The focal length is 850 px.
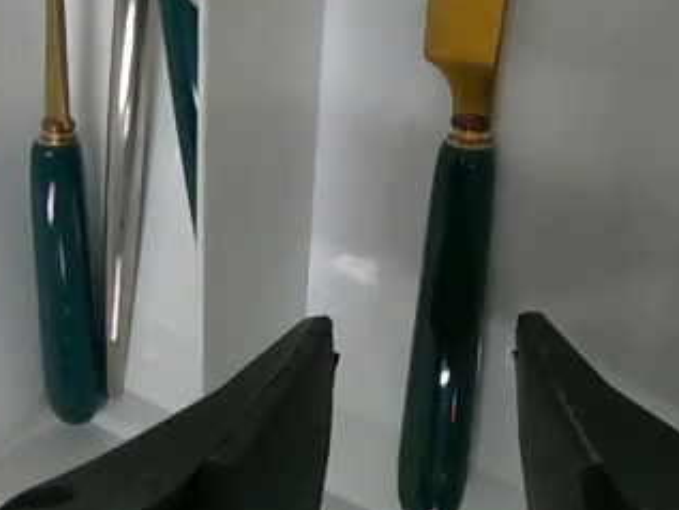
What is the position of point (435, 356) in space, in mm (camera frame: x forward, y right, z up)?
(164, 19, -20)

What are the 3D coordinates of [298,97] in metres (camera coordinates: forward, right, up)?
(0.170, -0.008, 0.031)

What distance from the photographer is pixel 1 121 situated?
0.212m

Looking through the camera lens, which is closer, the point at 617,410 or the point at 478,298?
the point at 617,410

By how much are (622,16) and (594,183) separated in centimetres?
2.8

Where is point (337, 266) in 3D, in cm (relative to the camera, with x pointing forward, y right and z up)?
(18.2, 0.0, -0.2)

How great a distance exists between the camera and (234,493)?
0.267 ft

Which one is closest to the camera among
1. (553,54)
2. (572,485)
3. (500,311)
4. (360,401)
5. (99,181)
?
(572,485)

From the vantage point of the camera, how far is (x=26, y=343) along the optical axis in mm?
240

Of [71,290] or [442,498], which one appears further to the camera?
[71,290]

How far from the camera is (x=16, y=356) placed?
0.782ft

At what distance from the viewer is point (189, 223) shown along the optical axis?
20.5 cm

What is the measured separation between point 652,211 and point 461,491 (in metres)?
0.073

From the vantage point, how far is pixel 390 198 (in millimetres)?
168

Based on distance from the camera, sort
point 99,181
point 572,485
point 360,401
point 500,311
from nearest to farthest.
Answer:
point 572,485 → point 500,311 → point 360,401 → point 99,181

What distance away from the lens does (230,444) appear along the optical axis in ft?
0.299

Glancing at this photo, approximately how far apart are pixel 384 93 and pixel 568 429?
0.089 m

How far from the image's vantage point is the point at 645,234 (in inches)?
5.44

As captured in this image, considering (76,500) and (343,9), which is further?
(343,9)

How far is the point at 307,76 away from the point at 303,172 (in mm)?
20

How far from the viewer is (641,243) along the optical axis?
139 mm

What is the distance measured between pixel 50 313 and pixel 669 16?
170 millimetres

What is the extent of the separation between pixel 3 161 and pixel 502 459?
138mm
